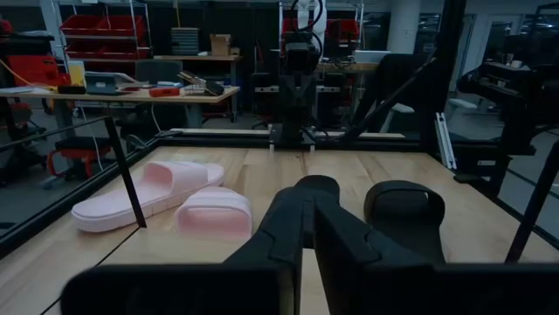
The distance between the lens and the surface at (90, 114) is 3.10 meters.
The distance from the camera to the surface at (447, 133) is 0.74 meters.
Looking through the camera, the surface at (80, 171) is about 2.82 meters away.
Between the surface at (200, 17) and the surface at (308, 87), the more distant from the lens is the surface at (200, 17).
